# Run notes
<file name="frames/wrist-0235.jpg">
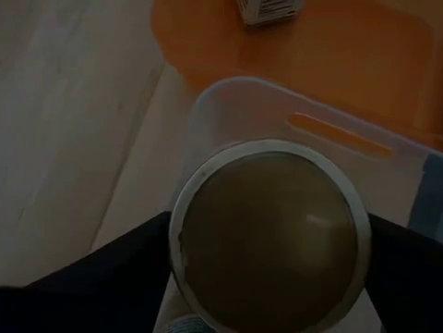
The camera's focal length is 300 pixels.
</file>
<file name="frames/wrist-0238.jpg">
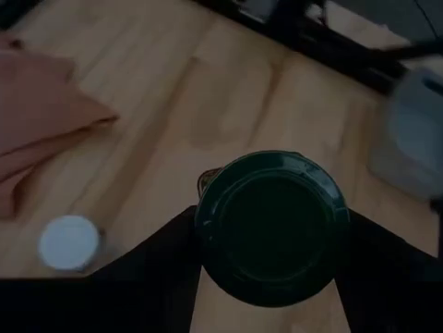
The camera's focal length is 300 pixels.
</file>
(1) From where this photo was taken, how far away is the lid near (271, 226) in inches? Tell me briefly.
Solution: Maybe 3.3 inches.
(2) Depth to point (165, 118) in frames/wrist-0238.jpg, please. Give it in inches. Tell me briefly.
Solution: The depth is 17.2 inches.
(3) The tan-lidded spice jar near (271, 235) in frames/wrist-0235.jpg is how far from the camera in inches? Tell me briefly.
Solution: Maybe 3.4 inches.
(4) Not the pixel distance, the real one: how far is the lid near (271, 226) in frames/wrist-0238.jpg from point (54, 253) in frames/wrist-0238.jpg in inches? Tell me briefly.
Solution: About 8.9 inches, straight-line.
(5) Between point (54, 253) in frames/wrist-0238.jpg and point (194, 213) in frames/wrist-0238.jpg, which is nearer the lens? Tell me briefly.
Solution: The nearer one is point (194, 213) in frames/wrist-0238.jpg.
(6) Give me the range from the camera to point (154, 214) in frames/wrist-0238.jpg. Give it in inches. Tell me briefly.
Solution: Roughly 14.9 inches.
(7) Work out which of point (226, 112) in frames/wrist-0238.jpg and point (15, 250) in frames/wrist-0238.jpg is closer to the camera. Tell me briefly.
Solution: Point (15, 250) in frames/wrist-0238.jpg, I think.
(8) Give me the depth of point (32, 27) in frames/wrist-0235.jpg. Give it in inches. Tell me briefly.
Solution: Its depth is about 8.4 inches.
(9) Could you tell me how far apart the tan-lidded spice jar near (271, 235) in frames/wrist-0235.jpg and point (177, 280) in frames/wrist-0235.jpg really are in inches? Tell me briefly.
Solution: roughly 1.2 inches
